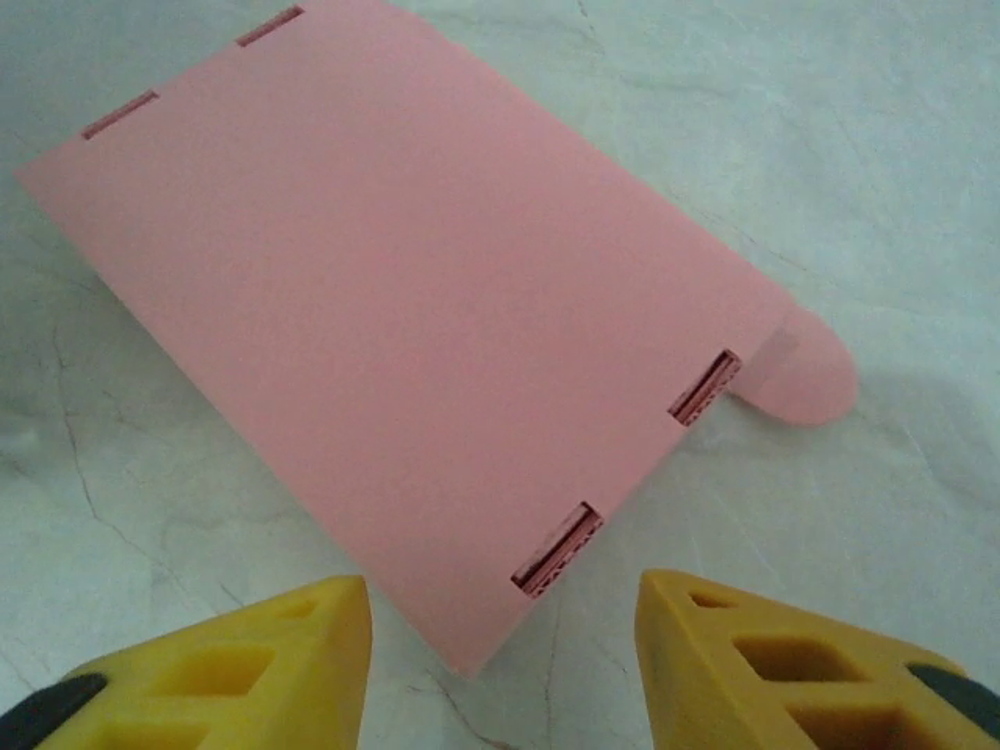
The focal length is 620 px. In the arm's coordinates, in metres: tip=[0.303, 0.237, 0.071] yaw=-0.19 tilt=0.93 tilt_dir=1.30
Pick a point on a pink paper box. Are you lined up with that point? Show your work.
Pink paper box: pixel (453, 321)
Spot straight below the gripper: (493, 619)
Offset right in the image ≈ -0.008 m
Offset up in the image ≈ 0.059 m
Image right, in the arm's axes = (cos(yaw), sin(yaw)) = (cos(-0.19), sin(-0.19)) = (0.982, -0.189)
Image up, in the arm's axes = (-sin(yaw), cos(yaw)) = (0.189, 0.982)
Move = offset right × image right + offset up × image up = -0.008 × (0.982, -0.189) + 0.059 × (0.189, 0.982) = (0.003, 0.059) m
Goal = tip + move = (0.303, 0.237) + (0.003, 0.059) = (0.306, 0.296) m
Length of the move = √(0.003² + 0.059²) = 0.059 m
Lined up (within 0.02 m)? 0.059 ≥ 0.02, so no
